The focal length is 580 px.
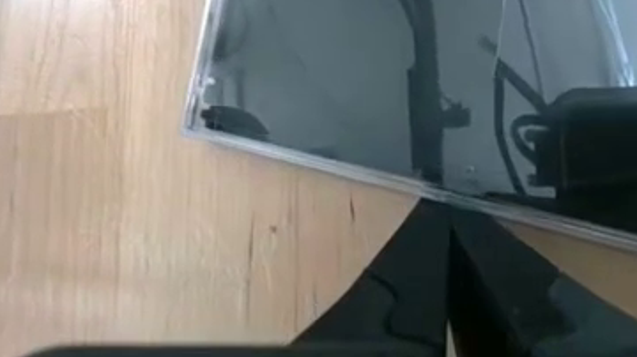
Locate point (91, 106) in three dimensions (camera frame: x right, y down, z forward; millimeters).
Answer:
(-45, -15, 121)

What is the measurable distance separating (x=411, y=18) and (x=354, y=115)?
0.073ft

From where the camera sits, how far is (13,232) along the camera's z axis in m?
0.129

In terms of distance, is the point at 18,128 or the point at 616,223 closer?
the point at 616,223

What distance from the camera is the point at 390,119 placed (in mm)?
109

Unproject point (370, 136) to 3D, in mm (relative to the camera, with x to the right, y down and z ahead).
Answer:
(10, -8, 110)

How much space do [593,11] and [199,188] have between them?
0.265ft

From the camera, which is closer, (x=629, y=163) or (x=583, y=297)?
(x=583, y=297)

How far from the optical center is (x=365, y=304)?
6.7cm

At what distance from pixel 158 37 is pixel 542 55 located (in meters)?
0.075

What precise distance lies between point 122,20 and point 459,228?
0.079 metres

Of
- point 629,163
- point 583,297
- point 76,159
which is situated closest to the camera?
point 583,297

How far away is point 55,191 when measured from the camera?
125mm

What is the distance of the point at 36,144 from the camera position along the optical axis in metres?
0.127

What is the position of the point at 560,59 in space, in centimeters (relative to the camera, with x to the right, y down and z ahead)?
(4.4, -2.2, 9.9)

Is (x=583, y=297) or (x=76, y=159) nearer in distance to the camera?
(x=583, y=297)

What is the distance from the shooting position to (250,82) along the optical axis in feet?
0.376

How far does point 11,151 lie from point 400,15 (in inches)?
3.43

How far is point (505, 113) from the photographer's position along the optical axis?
0.102m

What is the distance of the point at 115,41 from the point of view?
119 mm

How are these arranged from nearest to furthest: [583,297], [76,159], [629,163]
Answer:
[583,297]
[629,163]
[76,159]

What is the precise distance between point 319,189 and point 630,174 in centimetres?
5.6

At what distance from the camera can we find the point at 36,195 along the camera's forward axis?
127mm
